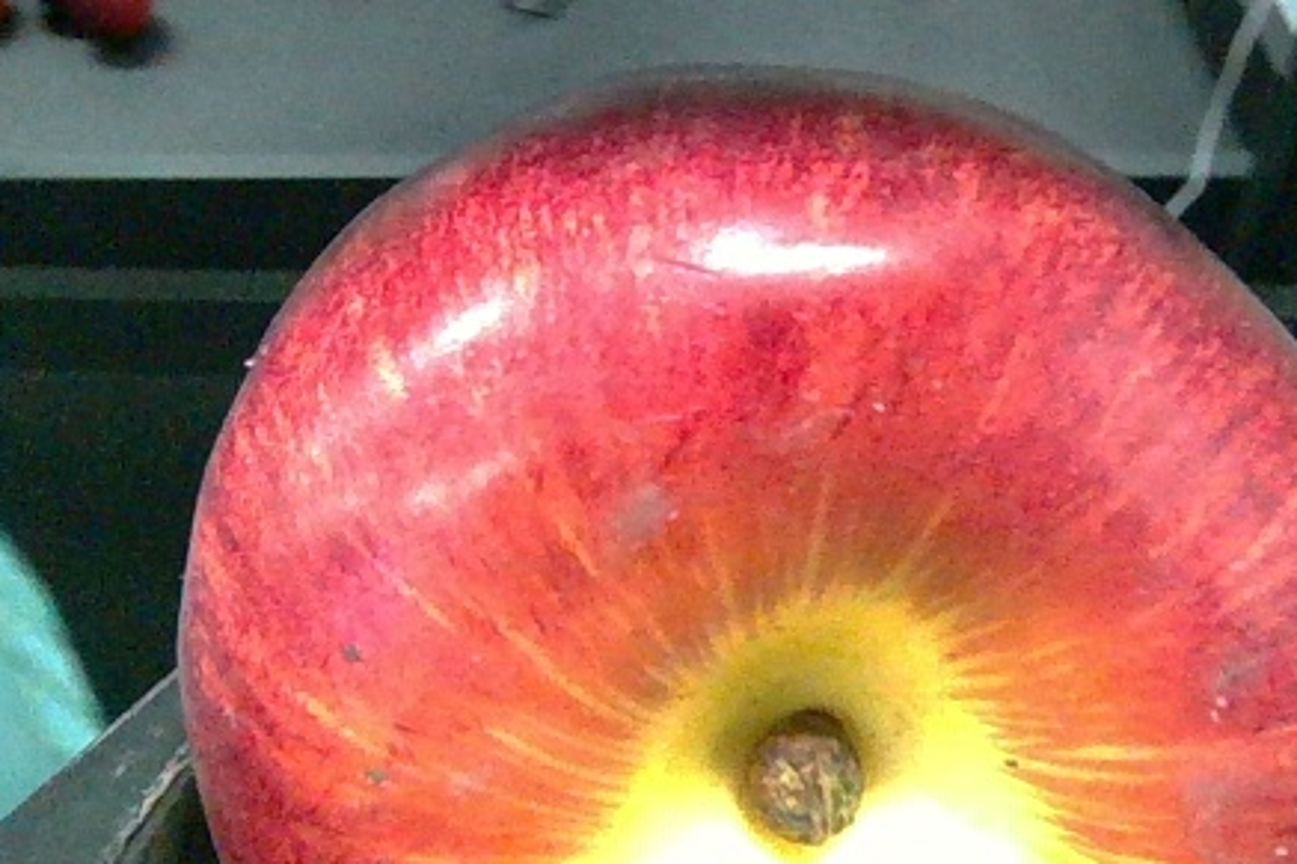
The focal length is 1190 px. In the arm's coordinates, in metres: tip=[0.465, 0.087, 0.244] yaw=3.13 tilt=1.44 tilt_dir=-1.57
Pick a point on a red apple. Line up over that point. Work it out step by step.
Red apple: pixel (802, 595)
Going straight down, the gripper lands at: (746, 635)
Offset right in the image ≈ 0.001 m
Offset up in the image ≈ -0.025 m (measured in the arm's xy plane; from this camera angle, the point appears above the landing spot)
Image right, in the arm's axes = (cos(yaw), sin(yaw)) = (cos(3.13), sin(3.13)) = (-1.000, 0.012)
Image up, in the arm's axes = (-sin(yaw), cos(yaw)) = (-0.012, -1.000)
Move = offset right × image right + offset up × image up = 0.001 × (-1.000, 0.012) + (-0.025) × (-0.012, -1.000) = (-0.001, 0.025) m
Goal = tip + move = (0.465, 0.087) + (-0.001, 0.025) = (0.464, 0.112) m
Length of the move = √((-0.001)² + 0.025²) = 0.025 m
Lined up before the move (within 0.02 m)? 0.025 ≥ 0.02, so no
